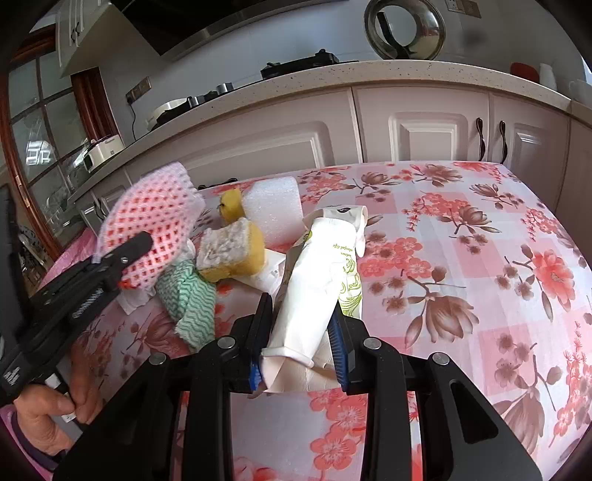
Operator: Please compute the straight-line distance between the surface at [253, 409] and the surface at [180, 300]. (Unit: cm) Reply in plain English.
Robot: A string stretched from the surface at [253, 409] to the surface at [180, 300] would measure 11.5 cm.
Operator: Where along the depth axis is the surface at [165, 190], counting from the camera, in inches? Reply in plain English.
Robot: The surface at [165, 190] has a depth from the camera of 6.7 in.
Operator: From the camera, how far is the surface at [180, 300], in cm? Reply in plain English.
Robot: Along the camera's viewing axis, the surface at [180, 300] is 18.5 cm out.
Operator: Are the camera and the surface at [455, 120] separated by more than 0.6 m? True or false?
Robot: False.
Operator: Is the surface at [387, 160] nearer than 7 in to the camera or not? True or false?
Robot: False.
